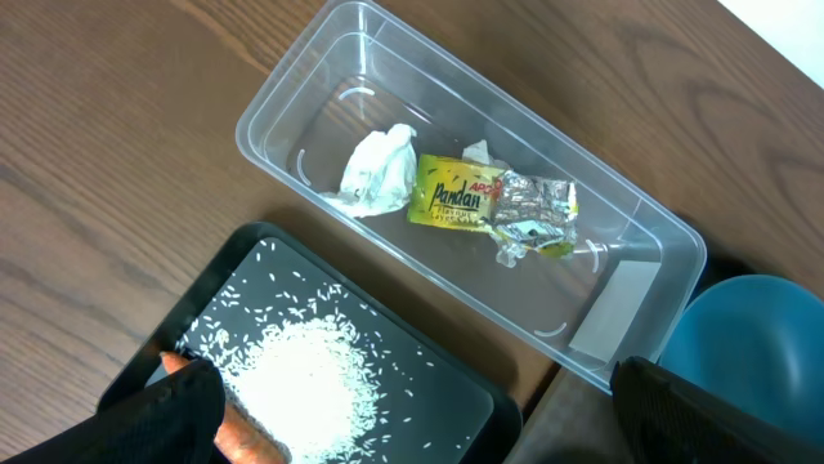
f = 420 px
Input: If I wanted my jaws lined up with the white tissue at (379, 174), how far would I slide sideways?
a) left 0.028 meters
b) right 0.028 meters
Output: a
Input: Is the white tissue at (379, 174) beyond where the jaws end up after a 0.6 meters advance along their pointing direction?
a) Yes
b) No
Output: b
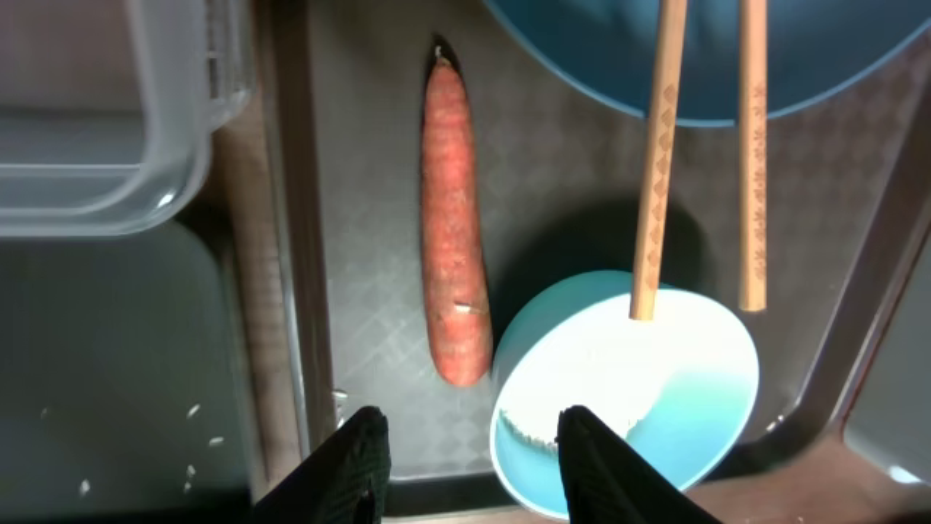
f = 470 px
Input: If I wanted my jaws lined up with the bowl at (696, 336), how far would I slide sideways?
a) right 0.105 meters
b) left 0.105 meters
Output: a
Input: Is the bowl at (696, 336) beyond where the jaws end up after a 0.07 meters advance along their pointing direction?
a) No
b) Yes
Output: b
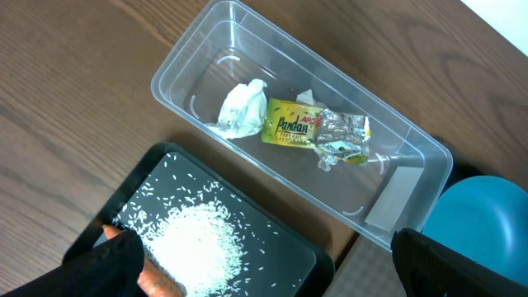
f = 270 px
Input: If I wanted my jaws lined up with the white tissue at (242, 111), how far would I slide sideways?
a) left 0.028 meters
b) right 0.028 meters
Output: a
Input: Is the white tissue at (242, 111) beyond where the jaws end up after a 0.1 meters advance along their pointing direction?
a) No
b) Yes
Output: b
